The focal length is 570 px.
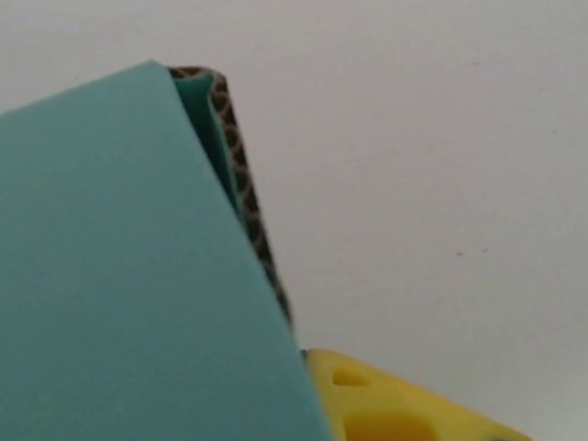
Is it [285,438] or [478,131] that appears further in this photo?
[478,131]

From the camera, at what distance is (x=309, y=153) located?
14.7cm

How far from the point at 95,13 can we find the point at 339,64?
0.223 ft

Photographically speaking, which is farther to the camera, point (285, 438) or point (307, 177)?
point (307, 177)

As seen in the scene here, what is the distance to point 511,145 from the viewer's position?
154mm

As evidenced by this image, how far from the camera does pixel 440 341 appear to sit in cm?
13.9

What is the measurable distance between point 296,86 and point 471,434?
0.343 feet

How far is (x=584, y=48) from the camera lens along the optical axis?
164mm

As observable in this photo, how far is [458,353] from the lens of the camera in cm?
13.9

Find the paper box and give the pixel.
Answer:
(41, 318)

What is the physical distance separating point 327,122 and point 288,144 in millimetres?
12

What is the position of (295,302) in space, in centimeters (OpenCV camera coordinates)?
(0.0, 1.9, 13.7)

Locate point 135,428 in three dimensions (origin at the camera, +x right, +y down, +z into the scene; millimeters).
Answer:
(-15, 20, 56)

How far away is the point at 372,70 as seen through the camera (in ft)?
0.51

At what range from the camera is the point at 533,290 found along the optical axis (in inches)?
5.71

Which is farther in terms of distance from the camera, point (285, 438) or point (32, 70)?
point (32, 70)

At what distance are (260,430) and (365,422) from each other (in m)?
0.02

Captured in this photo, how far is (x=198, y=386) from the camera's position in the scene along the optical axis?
58mm
